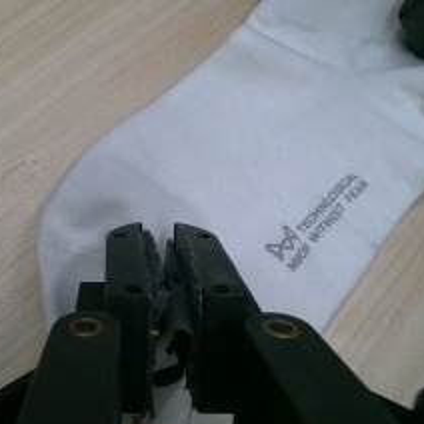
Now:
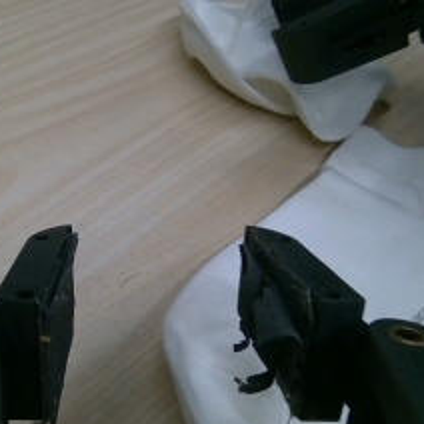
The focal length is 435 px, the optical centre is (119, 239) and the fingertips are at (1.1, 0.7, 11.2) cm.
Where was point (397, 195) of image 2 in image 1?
[325, 53]
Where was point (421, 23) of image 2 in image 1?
out of view
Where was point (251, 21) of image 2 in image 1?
out of view
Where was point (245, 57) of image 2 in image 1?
out of view
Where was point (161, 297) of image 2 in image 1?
[49, 187]
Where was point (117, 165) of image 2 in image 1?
[1, 42]
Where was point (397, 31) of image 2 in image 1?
out of view
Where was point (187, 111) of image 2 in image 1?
out of view
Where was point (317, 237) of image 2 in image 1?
[230, 106]
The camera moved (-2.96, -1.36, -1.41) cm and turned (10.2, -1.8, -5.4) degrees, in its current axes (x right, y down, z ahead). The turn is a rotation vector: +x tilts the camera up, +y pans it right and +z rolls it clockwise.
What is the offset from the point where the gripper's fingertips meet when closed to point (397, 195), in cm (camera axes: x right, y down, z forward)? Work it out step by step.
In image 1: (325, 53)
Lens distortion: small
Corrected for the turn = (325, 53) rotated by (-10.2, 1.8, 5.4) degrees = (343, 156)
Disparity in x = 343 - 397 = -54 px
Pixels from centre = 343 - 119 = 224 px
Depth = (focal length * move right - pixels from centre * move ahead) / disparity = (435 * (-2.96) - 224 * (-1.41)) / (-54) = (-1287.6 - (-315.84)) / (-54) = -971.76 / (-54) = 18.0 cm
Right of the camera = (x - centre x) * depth / focal length = (397 - 119) * 18.0 / 435 = 11.5 cm
Down from the camera = (y - centre y) * depth / focal length = (195 - 239) * 18.0 / 435 = -1.8 cm
Offset = (right, down, depth) - fingertips = (11.5, -1.8, 18.0) - (1.1, 0.7, 11.2) = (10.4, -2.5, 6.8) cm
Between the fingers? no
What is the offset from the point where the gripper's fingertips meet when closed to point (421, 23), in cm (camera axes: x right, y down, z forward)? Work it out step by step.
In image 1: out of view, so can't triangulate
Estimated depth ~ 14.5 cm
Right of the camera ~ 10.2 cm
Down from the camera ~ -7.3 cm
Offset = (right, down, depth) - fingertips = (10.2, -7.3, 14.5) - (1.1, 0.7, 11.2) = (9.1, -8.0, 3.3) cm
Between the fingers? no
